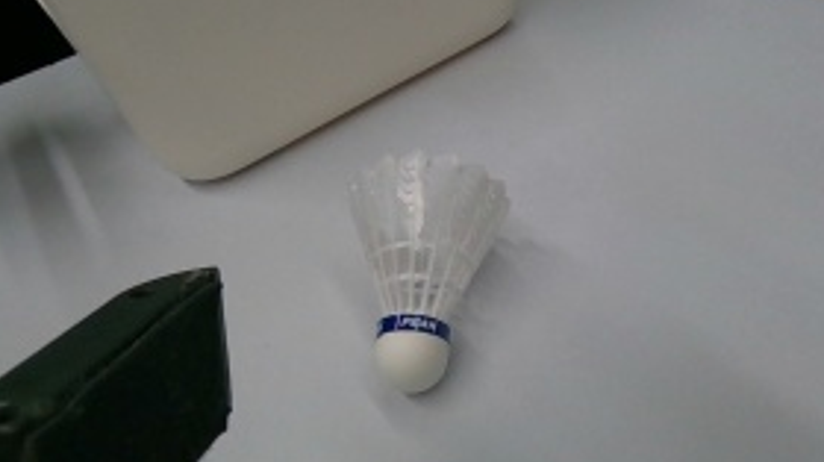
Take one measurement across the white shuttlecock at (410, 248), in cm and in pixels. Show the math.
Actual size ≈ 7.1 cm
Edges: (374, 345), (445, 158)
Size in the image = sqrt((445 - 374)^2 + (345 - 158)^2) = 200 px
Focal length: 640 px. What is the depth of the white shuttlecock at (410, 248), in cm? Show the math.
Distance = focal length * actual size / size in the image = 640 * 7.1 / 200 = 22.7 cm
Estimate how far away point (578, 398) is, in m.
0.213
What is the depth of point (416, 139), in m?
0.344
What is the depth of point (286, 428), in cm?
22.7
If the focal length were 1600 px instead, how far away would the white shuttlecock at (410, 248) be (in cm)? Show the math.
Distance = focal length * actual size / size in the image = 1600 * 7.1 / 200 = 56.8 cm
